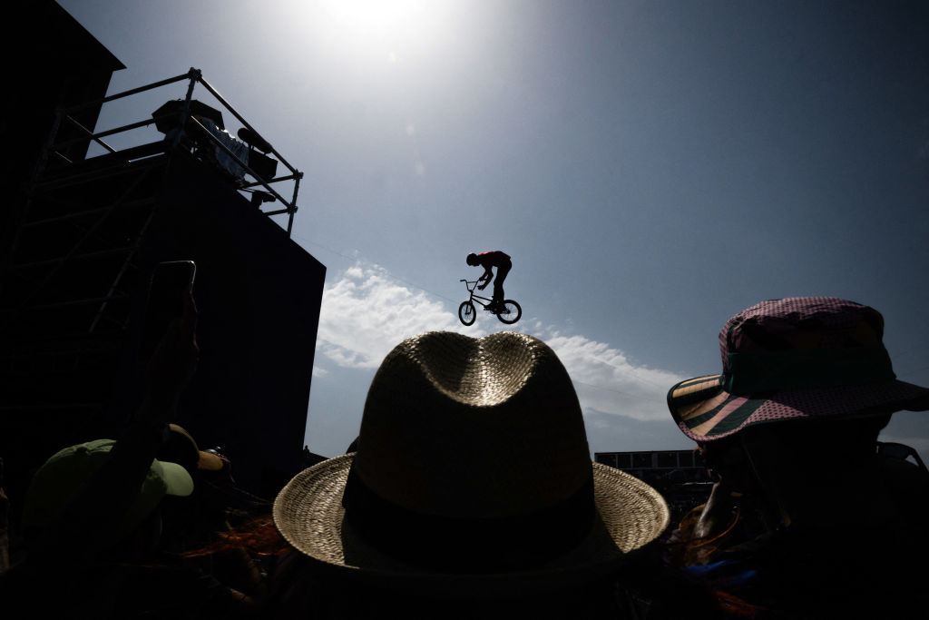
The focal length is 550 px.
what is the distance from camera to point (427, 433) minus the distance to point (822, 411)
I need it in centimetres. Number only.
-14.4
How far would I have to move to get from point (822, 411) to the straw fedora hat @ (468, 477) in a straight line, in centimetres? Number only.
38.2
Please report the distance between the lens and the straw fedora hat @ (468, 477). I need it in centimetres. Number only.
38.3
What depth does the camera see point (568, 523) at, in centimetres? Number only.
39.7
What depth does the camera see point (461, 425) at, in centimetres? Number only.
39.2
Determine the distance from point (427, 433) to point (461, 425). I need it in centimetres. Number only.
2.5
